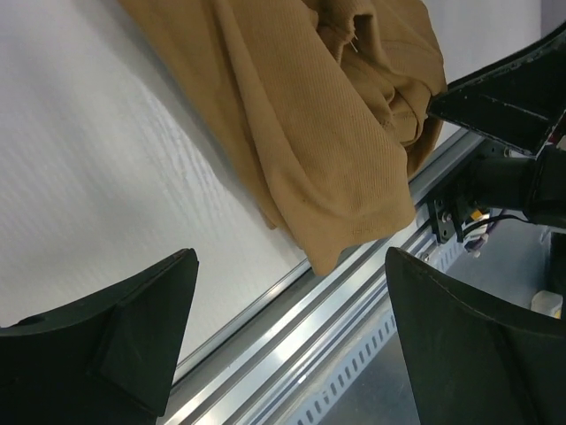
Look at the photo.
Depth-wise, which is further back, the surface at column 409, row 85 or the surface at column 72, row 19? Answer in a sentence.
Ranking the surface at column 409, row 85 and the surface at column 72, row 19 by depth, the farther comes out as the surface at column 409, row 85.
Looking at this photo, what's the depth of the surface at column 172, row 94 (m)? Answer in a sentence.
The surface at column 172, row 94 has a depth from the camera of 0.193 m.
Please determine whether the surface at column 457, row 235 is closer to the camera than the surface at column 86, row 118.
No.
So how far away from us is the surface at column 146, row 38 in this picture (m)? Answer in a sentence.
The surface at column 146, row 38 appears at a camera distance of 0.180 m.
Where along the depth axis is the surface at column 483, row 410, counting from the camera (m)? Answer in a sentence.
Seen from the camera, the surface at column 483, row 410 lies at a depth of 0.074 m.
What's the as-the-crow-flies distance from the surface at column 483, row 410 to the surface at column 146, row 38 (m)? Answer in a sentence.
Measured point to point, the surface at column 483, row 410 and the surface at column 146, row 38 are 0.207 m apart.
